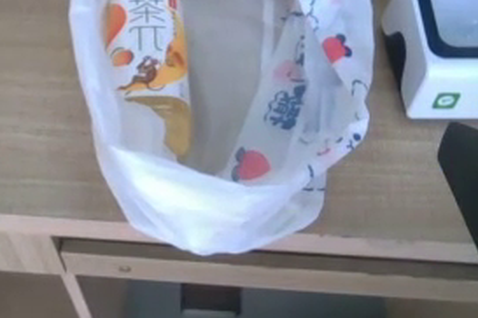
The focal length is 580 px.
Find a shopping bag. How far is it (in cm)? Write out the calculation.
Position in the image: (302, 109)
Edge pixels: (74, 50), (373, 50)
Size in the image = 373 - 74 = 299 px
Real size ~ 21.2 cm
Distance = focal length * real size / size in the image = 580 * 21.2 / 299 = 41.1 cm
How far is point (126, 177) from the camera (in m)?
0.330
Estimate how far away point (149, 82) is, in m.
0.400
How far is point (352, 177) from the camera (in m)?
0.435
